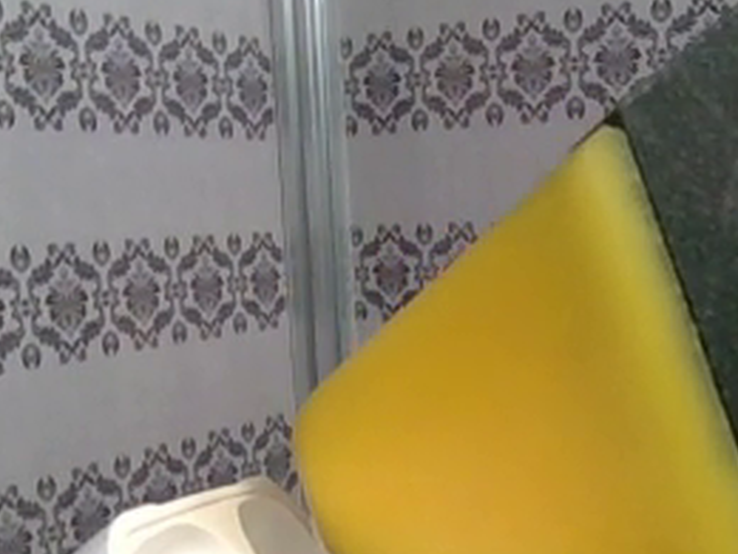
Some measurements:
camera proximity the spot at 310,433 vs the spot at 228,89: spot at 310,433
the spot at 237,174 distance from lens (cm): 81.0
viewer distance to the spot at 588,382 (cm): 7.8
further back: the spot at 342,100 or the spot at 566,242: spot at 342,100
